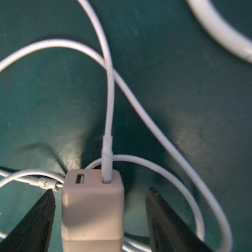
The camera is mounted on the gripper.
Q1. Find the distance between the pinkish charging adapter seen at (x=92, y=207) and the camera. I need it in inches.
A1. 3.3

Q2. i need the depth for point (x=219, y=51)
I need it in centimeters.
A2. 9.5

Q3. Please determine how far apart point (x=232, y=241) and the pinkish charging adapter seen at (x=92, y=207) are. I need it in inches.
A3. 4.2

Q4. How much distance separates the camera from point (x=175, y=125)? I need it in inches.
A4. 4.2

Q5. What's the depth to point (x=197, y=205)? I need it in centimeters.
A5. 11.5

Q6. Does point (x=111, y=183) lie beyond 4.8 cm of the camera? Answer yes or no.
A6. Yes

